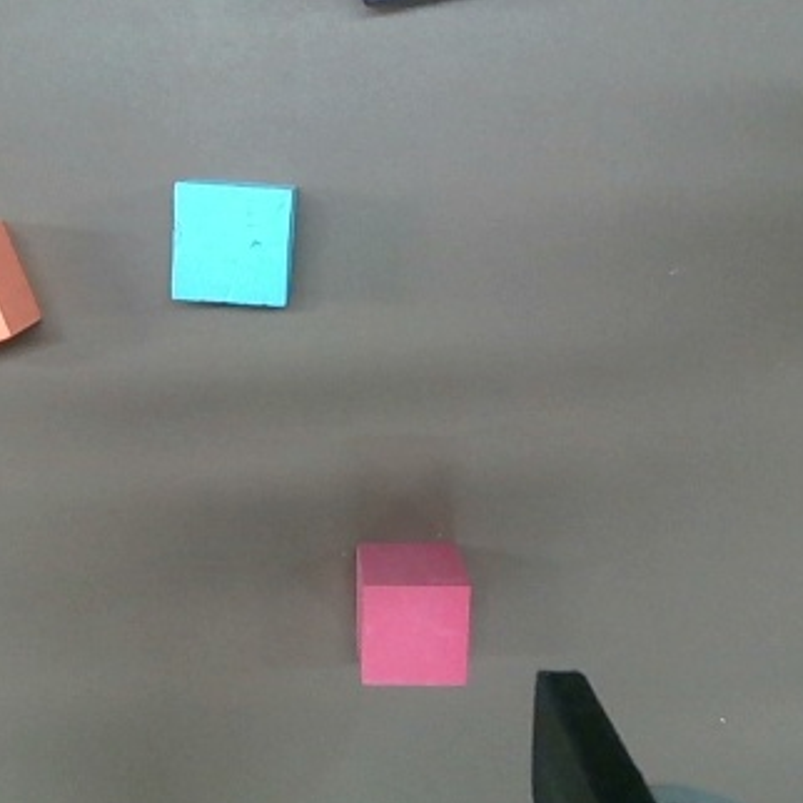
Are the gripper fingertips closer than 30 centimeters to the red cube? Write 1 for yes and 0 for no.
0
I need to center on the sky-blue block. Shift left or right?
left
